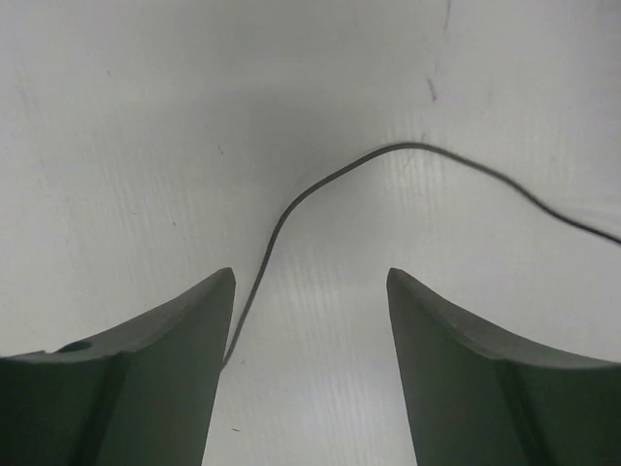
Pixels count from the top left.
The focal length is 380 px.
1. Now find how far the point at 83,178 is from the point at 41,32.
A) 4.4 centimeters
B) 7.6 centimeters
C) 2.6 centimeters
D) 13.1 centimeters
B)
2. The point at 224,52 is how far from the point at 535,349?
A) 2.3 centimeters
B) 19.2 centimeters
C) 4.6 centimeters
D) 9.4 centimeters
B)
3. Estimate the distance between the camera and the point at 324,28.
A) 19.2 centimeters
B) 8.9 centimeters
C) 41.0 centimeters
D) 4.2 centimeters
A)
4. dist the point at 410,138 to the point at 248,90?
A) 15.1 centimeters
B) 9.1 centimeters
B)
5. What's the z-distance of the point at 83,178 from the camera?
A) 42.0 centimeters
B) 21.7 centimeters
B)
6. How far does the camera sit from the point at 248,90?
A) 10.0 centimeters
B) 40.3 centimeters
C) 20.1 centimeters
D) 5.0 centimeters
C)
